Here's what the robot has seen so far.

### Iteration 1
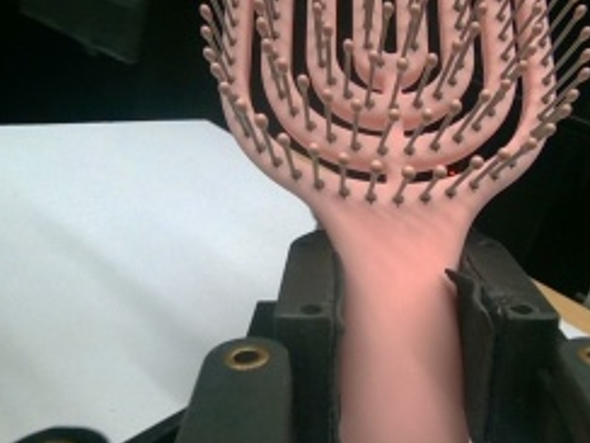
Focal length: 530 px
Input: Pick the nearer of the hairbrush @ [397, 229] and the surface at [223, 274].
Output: The hairbrush @ [397, 229].
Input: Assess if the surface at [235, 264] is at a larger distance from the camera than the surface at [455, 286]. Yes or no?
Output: Yes.

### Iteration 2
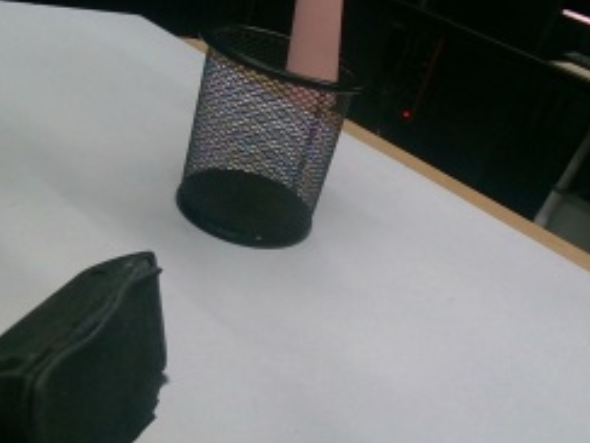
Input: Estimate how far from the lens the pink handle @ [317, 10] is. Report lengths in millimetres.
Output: 276 millimetres.
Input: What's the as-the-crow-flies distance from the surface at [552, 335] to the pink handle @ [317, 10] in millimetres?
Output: 230 millimetres.

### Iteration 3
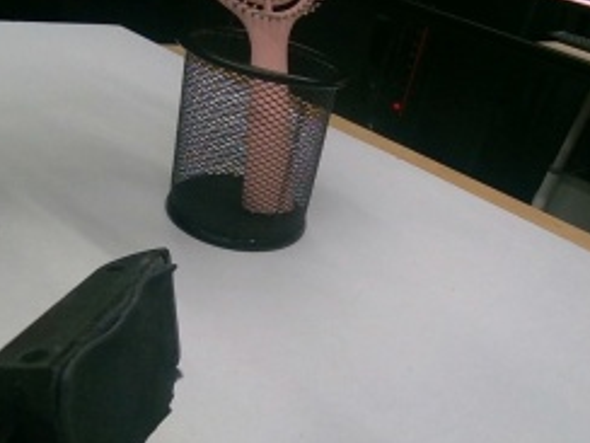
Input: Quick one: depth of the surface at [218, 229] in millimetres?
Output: 288 millimetres.
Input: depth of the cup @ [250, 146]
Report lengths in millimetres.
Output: 264 millimetres.
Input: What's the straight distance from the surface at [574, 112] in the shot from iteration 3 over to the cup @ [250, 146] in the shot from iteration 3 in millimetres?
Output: 1548 millimetres.

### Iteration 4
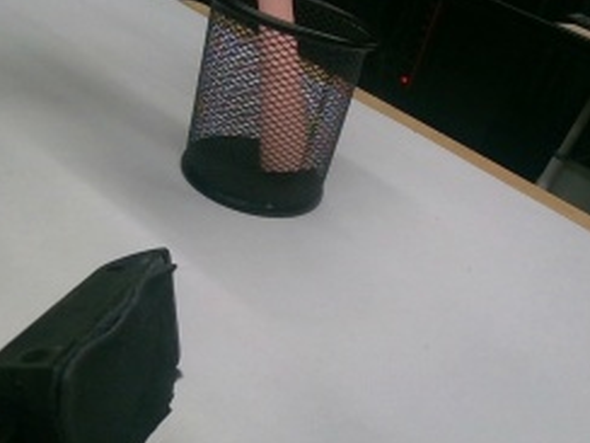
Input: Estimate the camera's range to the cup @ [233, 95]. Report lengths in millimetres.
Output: 256 millimetres.
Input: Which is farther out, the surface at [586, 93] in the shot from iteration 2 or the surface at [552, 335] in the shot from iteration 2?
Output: The surface at [586, 93] in the shot from iteration 2.
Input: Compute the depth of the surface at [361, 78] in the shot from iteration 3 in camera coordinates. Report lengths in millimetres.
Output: 1662 millimetres.

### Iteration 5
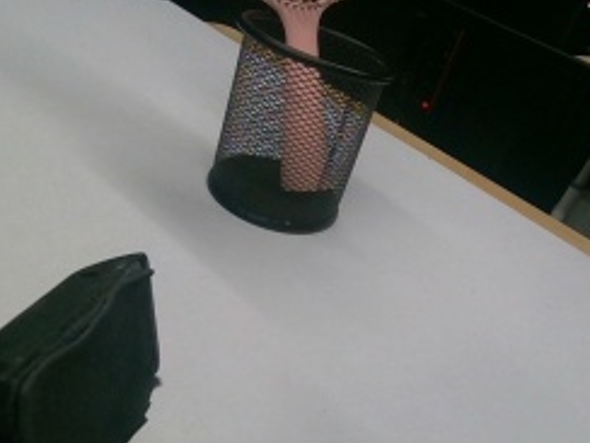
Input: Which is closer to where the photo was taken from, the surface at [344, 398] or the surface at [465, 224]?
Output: The surface at [344, 398].
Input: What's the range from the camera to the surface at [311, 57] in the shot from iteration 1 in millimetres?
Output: 93 millimetres.
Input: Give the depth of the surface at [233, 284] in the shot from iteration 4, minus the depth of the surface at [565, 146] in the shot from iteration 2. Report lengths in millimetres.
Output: -1325 millimetres.
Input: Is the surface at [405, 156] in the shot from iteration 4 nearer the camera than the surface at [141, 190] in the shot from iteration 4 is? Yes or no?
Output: No.
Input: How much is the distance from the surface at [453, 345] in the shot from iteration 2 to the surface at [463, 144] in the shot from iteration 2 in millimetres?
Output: 1627 millimetres.
